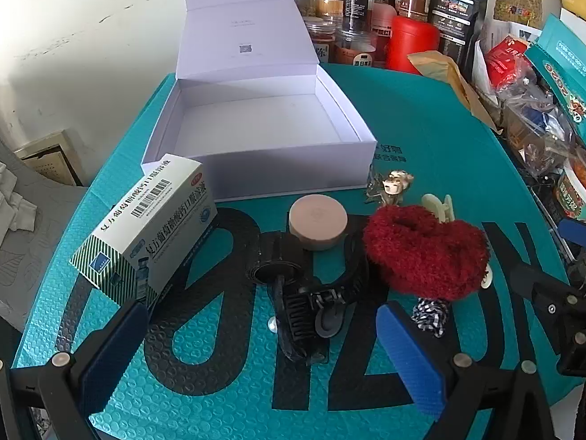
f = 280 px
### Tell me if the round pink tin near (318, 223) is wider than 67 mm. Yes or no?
no

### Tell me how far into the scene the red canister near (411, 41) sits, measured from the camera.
38.5 cm

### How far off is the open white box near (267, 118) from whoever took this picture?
37.7 cm

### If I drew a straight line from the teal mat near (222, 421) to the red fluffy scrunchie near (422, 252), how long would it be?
18.0 cm

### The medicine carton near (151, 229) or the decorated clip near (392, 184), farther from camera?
the decorated clip

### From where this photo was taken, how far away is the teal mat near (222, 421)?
14.8 cm

